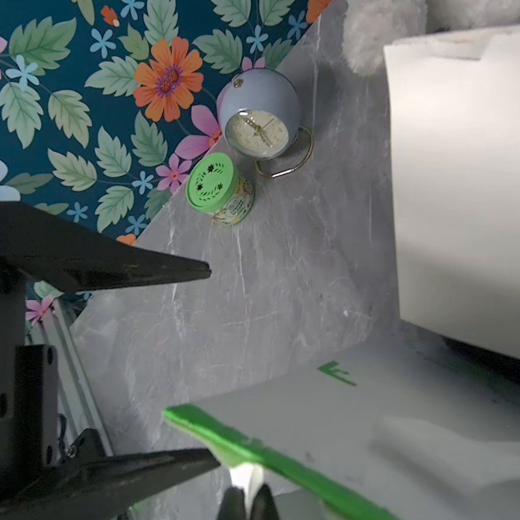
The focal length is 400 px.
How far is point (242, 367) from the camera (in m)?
0.428
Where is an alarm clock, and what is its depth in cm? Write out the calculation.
Position in the image: (259, 113)
Endpoints: (225, 136), (300, 110)
Span in the image = sqrt((300 - 225)**2 + (136 - 110)**2) = 79 px
True span ~ 8.4 cm
Distance from the camera = focal length * true span / span in the image = 400 * 8.4 / 79 = 42.5 cm
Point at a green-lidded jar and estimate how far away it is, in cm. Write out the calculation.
Position in the image: (219, 192)
Endpoints: (197, 164), (241, 219)
Span in the image = sqrt((241 - 197)**2 + (219 - 164)**2) = 70 px
True span ~ 8.0 cm
Distance from the camera = focal length * true span / span in the image = 400 * 8.0 / 70 = 45.7 cm
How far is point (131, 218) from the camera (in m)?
0.636
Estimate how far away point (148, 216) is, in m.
0.650
